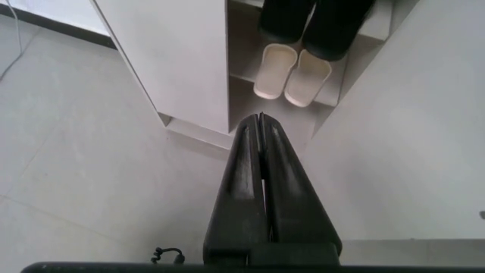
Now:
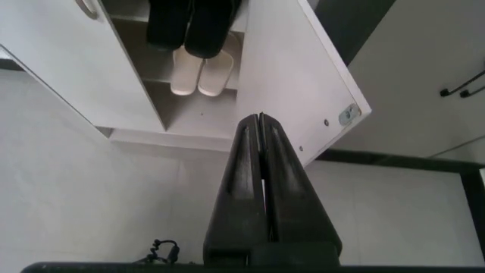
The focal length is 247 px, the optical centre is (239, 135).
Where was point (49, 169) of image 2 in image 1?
[103, 145]
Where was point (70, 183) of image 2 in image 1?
[119, 164]
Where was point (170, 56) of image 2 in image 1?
[258, 53]
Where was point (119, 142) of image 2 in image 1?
[174, 132]
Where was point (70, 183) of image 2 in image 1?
[119, 163]
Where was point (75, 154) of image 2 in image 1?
[130, 135]
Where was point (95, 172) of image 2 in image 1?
[146, 159]
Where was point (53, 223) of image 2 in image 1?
[94, 200]
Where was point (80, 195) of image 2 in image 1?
[126, 178]
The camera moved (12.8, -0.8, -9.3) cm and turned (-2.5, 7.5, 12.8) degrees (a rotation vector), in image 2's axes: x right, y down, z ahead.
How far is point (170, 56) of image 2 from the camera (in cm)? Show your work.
Same point in image 1: (258, 53)
Lens distortion: small
Without the rotation = (258, 53) rotated by (2.5, -7.5, -12.8) degrees = (206, 42)
Shift in x = 206 - 170 = 36 px
Pixels from centre = 206 - 239 = -33 px
Depth = (focal length × move right - pixels from centre × move ahead) / shift = (247 × 12.8 - (-33) × (-9.3)) / 36 = (3161.6 - 306.9) / 36 = 2854.7 / 36 = 79.3 cm
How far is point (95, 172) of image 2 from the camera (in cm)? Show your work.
Same point in image 1: (146, 159)
Lens distortion: small
Without the rotation = (146, 159) rotated by (2.5, -7.5, -12.8) degrees = (115, 174)
Shift in x = 115 - 95 = 20 px
Pixels from centre = 115 - 239 = -124 px
Depth = (focal length × move right - pixels from centre × move ahead) / shift = (247 × 12.8 - (-124) × (-9.3)) / 20 = (3161.6 - 1153.2) / 20 = 2008.4 / 20 = 100.4 cm
